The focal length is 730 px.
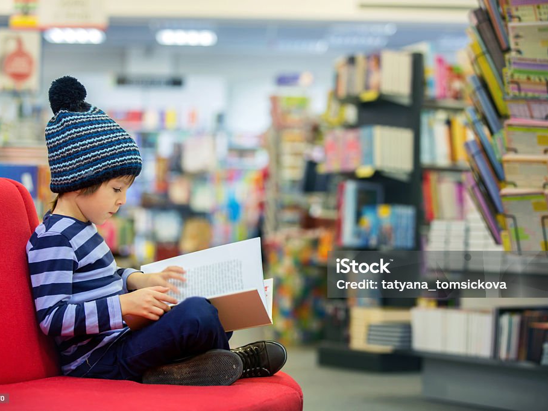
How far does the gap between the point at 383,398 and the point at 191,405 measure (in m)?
2.33

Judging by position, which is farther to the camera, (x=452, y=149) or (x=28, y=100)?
(x=28, y=100)

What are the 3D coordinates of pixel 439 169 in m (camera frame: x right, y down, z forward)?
(1.15, -0.25, 5.07)

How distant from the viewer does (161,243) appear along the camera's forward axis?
8238 millimetres

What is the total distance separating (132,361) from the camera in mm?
1575

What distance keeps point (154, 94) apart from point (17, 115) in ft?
21.0

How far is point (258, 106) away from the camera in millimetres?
12053

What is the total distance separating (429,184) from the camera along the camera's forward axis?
4.86 meters

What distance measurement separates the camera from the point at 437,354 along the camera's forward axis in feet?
11.2

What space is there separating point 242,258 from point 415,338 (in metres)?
2.19

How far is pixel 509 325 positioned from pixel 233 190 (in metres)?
6.47

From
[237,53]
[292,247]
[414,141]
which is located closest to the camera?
[414,141]

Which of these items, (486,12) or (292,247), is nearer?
(486,12)

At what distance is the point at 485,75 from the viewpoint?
2.69 meters

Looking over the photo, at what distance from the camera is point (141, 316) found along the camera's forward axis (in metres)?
1.57

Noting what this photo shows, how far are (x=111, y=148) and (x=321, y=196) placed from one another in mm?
4499

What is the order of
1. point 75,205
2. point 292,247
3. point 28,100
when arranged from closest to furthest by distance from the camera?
point 75,205 < point 292,247 < point 28,100

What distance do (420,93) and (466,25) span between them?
13.7 feet

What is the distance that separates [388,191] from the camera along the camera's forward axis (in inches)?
190

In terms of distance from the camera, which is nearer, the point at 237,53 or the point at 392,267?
the point at 392,267

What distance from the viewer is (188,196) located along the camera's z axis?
825 centimetres

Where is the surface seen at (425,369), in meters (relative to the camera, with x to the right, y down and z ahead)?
(0.74, 0.80, 3.54)

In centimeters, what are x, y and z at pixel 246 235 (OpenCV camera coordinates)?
(-31, 34, 836)
